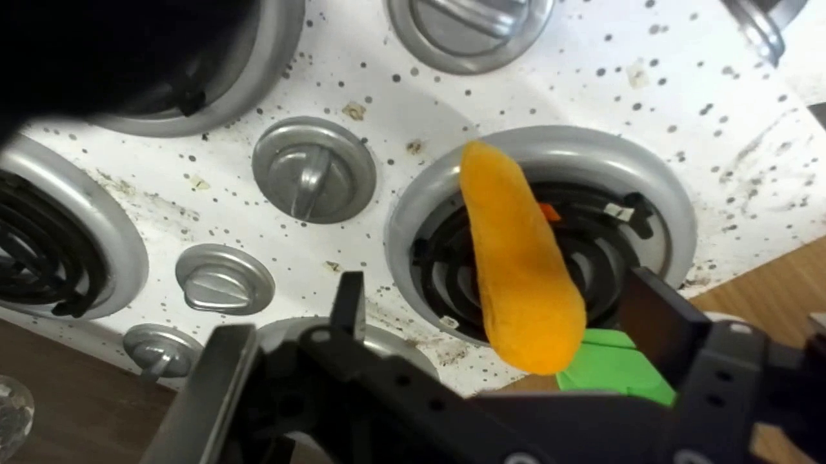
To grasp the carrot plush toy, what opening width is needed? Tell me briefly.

About 1.1 inches across.

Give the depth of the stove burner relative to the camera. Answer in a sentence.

It's 8.2 inches away.

